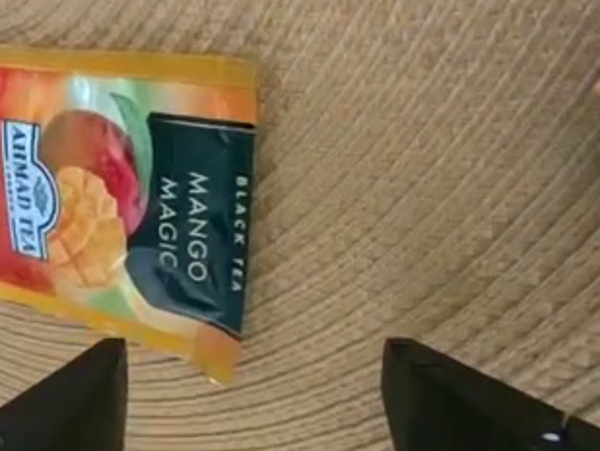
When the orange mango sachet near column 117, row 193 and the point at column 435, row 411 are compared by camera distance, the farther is the orange mango sachet near column 117, row 193.
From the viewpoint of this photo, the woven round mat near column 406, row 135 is 4.5in away.
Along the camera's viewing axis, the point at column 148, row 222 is 5.2in out.
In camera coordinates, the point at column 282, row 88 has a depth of 4.7in.
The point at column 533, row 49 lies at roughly 4.1in from the camera.
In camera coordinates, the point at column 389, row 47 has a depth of 4.4in.
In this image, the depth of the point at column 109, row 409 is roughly 3.4in.
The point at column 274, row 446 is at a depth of 5.6in.
